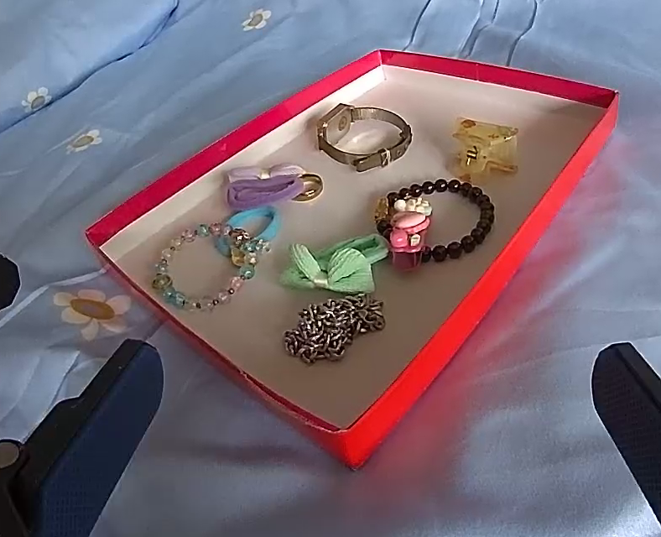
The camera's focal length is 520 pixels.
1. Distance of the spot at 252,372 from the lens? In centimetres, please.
22.2
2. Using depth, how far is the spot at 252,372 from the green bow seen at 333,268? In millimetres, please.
60
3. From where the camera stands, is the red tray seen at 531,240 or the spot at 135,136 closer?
red tray seen at 531,240
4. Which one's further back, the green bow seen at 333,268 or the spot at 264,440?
green bow seen at 333,268
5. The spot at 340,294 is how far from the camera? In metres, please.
0.246
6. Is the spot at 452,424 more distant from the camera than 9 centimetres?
yes
